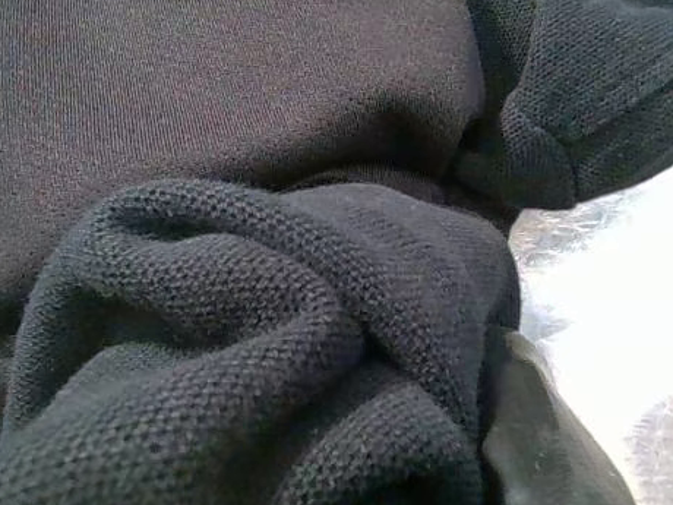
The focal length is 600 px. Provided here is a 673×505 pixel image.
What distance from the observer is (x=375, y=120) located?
10.9cm

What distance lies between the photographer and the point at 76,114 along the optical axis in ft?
0.336

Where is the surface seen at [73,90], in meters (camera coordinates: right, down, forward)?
(-0.045, -0.028, 0.105)

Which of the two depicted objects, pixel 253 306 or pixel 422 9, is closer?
pixel 253 306

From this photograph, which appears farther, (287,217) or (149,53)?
(149,53)

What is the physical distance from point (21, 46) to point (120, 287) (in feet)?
0.238

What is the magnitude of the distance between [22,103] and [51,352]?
0.055 meters

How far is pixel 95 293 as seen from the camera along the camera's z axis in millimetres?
67

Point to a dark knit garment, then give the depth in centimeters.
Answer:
(258, 363), 5.5 centimeters

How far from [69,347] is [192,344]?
0.019m

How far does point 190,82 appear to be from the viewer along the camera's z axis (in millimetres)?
105

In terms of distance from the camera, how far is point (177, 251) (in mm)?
62

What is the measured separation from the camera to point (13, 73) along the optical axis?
0.359ft

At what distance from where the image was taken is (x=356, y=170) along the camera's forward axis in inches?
4.31

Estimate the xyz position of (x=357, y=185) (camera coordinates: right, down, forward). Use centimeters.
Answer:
(0.3, -0.9, 8.2)

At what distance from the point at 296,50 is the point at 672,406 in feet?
0.467

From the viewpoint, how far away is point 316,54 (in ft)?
0.362

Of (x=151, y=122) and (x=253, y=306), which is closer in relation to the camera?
(x=253, y=306)
